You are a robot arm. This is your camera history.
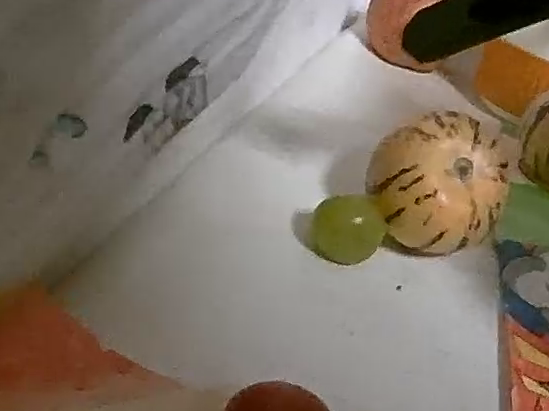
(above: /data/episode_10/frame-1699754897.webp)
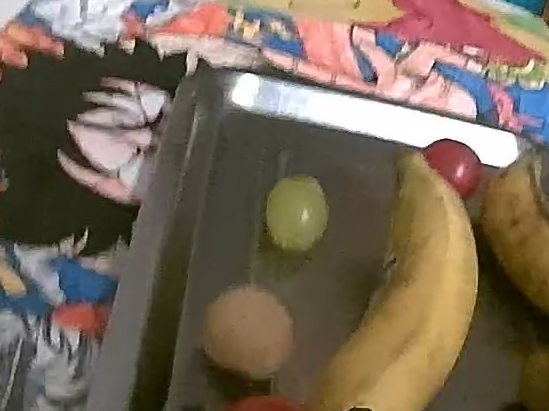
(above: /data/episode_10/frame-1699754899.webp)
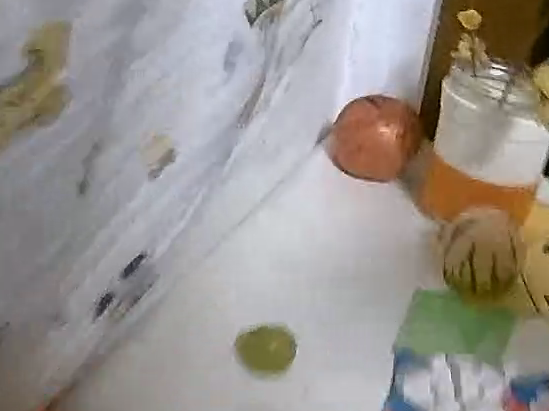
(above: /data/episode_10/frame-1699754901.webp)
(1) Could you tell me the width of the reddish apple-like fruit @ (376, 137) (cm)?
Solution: 6.2 centimeters.
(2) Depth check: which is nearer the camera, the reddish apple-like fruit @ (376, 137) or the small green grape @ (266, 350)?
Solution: The small green grape.
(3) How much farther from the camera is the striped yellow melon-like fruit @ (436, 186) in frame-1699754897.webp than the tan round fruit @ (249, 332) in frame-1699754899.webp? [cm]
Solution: 3.3 centimeters.
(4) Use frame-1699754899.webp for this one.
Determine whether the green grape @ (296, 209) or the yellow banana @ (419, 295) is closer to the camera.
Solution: The yellow banana.
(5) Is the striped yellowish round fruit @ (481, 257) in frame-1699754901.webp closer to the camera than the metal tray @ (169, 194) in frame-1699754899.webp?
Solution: Nope.
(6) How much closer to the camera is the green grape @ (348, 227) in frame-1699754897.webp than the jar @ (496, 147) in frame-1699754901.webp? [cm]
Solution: 20.1 centimeters.
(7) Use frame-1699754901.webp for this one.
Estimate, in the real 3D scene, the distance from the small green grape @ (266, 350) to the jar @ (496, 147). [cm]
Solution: 20.9 centimeters.
